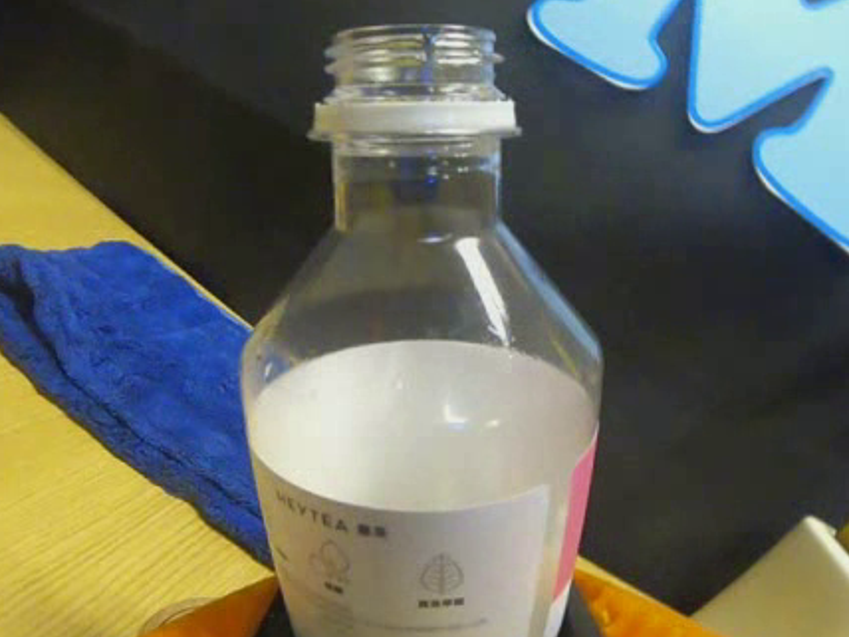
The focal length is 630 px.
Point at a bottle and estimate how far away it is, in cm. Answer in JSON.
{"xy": [421, 360], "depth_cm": 8.2}
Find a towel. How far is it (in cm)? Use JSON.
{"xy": [121, 340], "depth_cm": 36.8}
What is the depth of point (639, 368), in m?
0.50
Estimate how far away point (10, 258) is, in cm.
36.3
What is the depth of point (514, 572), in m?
0.08
